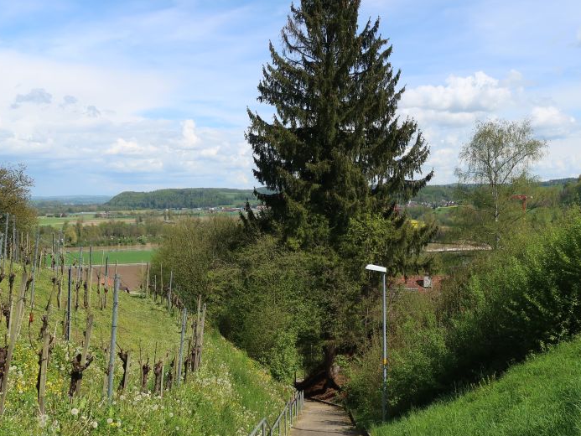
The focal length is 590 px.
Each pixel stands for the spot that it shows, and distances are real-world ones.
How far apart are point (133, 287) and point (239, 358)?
3330cm

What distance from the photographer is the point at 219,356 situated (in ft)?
71.1

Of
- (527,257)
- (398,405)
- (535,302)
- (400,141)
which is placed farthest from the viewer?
(400,141)

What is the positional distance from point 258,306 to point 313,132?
947 centimetres

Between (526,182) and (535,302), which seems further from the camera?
(526,182)

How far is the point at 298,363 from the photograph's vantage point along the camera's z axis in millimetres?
29712

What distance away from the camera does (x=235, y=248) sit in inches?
1287

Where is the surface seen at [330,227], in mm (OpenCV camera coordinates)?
(2097, 509, 30389)

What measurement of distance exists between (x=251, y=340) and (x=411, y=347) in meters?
11.3

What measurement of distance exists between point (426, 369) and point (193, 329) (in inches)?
283

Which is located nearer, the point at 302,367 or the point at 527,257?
the point at 527,257

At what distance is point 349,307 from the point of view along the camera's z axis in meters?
30.8

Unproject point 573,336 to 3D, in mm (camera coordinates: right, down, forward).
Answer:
(5995, 2507, 12070)

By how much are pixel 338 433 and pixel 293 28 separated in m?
21.6

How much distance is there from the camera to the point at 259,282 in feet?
97.9

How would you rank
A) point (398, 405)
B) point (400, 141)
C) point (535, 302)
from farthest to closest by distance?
point (400, 141) → point (398, 405) → point (535, 302)

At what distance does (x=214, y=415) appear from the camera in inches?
423

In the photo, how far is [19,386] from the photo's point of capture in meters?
8.43

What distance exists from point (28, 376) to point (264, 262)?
794 inches

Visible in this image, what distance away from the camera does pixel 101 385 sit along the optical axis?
36.0 ft

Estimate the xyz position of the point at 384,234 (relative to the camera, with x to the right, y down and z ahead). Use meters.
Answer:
(4.76, 0.83, 29.54)

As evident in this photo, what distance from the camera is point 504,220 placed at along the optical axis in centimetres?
3223
